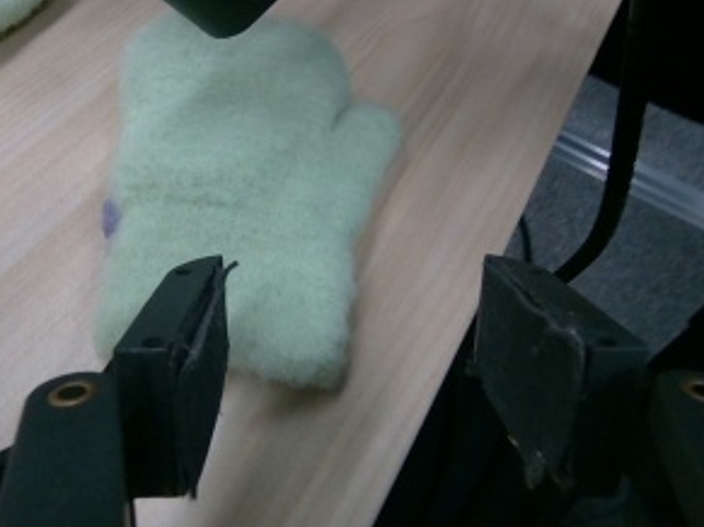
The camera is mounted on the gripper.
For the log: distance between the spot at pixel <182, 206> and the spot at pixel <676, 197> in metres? approximately 1.300 metres
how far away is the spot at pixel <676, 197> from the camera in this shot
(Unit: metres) approximately 1.186 metres
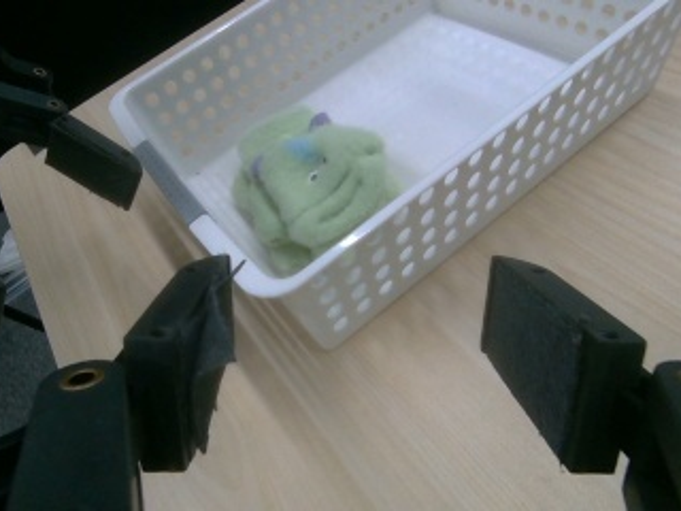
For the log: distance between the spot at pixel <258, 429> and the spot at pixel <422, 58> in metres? approximately 0.300 metres
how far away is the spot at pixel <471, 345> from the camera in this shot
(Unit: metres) approximately 0.235 metres
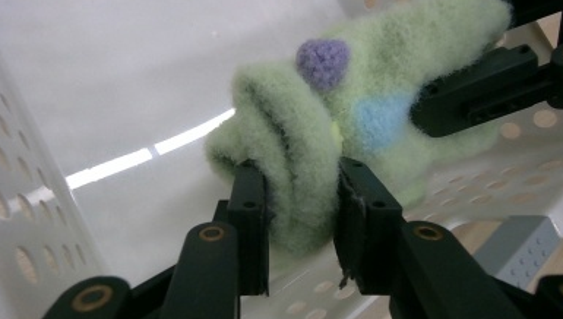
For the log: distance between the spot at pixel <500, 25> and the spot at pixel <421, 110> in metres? approximately 0.031 metres
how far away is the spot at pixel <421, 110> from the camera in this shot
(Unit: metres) approximately 0.095 metres
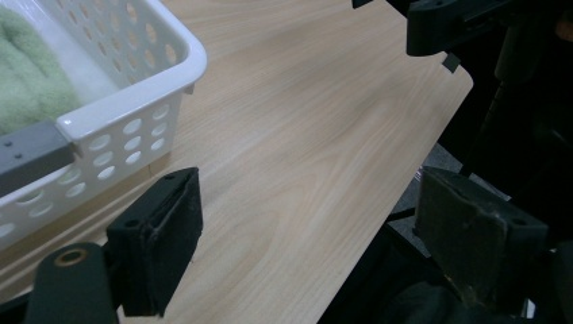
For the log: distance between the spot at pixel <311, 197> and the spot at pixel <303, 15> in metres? approximately 0.226 metres
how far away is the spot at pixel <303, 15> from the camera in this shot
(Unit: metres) approximately 0.332 metres
